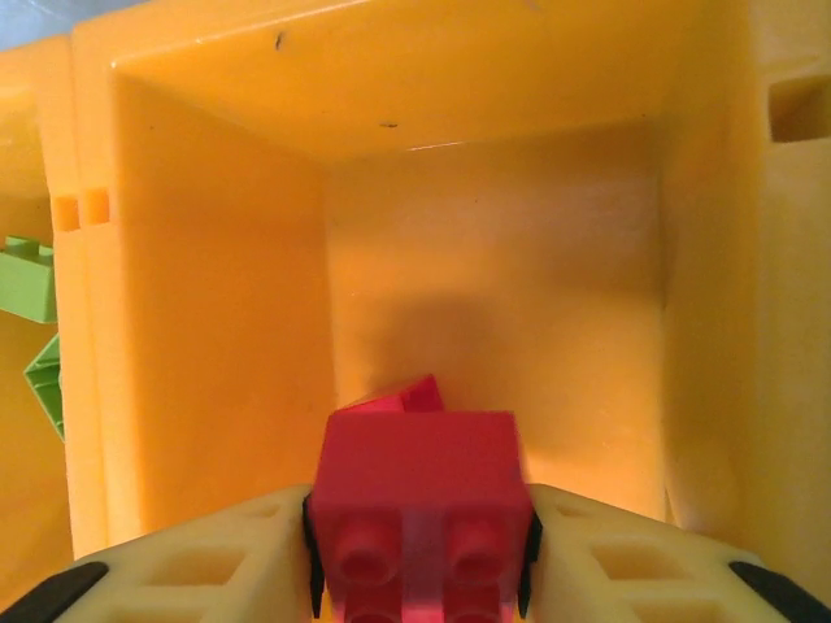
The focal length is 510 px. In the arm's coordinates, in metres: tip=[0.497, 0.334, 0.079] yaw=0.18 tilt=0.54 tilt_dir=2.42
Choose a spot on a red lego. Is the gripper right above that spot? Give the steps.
Red lego: at (420, 502)
Going straight down, the gripper lands at: (419, 509)
Offset right in the picture: about 0.008 m
Offset up in the picture: about 0.010 m
Picture right, in the arm's axes = (cos(yaw), sin(yaw)) = (cos(0.18), sin(0.18)) = (0.984, 0.179)
Picture up, in the arm's axes = (-sin(yaw), cos(yaw)) = (-0.179, 0.984)
Move = offset right * picture right + offset up * picture up = 0.008 * (0.984, 0.179) + 0.010 * (-0.179, 0.984) = (0.006, 0.011) m
New position = tip + move = (0.497, 0.334) + (0.006, 0.011) = (0.503, 0.345) m
Distance to move = sqrt(0.006^2 + 0.011^2) = 0.013 m
Lined up (within 0.02 m)? 0.013 < 0.02, so yes
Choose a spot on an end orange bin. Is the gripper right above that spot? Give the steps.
End orange bin: at (552, 207)
Going straight down, the gripper lands at: (419, 509)
Offset right in the picture: about 0.018 m
Offset up in the picture: about 0.064 m
Picture right, in the arm's axes = (cos(yaw), sin(yaw)) = (cos(0.18), sin(0.18)) = (0.984, 0.179)
Picture up, in the arm's axes = (-sin(yaw), cos(yaw)) = (-0.179, 0.984)
Move = offset right * picture right + offset up * picture up = 0.018 * (0.984, 0.179) + 0.064 * (-0.179, 0.984) = (0.006, 0.066) m
New position = tip + move = (0.497, 0.334) + (0.006, 0.066) = (0.503, 0.400) m
Distance to move = sqrt(0.006^2 + 0.066^2) = 0.066 m
Lined up (within 0.02 m)? 0.066 >= 0.02, so no
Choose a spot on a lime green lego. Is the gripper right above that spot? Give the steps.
Lime green lego: at (27, 262)
Going straight down, the gripper lands at: (419, 509)
Offset right in the picture: about -0.144 m
Offset up in the picture: about 0.051 m
Picture right, in the arm's axes = (cos(yaw), sin(yaw)) = (cos(0.18), sin(0.18)) = (0.984, 0.179)
Picture up, in the arm's axes = (-sin(yaw), cos(yaw)) = (-0.179, 0.984)
Move = offset right * picture right + offset up * picture up = -0.144 * (0.984, 0.179) + 0.051 * (-0.179, 0.984) = (-0.151, 0.024) m
New position = tip + move = (0.497, 0.334) + (-0.151, 0.024) = (0.346, 0.358) m
Distance to move = sqrt((-0.151)^2 + 0.024^2) = 0.153 m
Lined up (within 0.02 m)? 0.153 >= 0.02, so no
